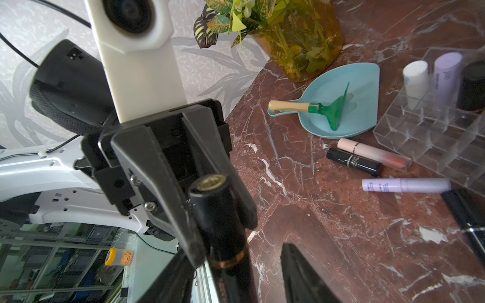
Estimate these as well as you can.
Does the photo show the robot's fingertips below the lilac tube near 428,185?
Yes.

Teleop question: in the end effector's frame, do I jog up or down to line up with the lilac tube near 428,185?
down

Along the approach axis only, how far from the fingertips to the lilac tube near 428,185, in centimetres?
10.3

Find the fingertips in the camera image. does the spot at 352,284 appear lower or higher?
Lower.

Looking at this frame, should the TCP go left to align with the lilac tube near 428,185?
No.

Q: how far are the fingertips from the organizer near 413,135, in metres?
0.287

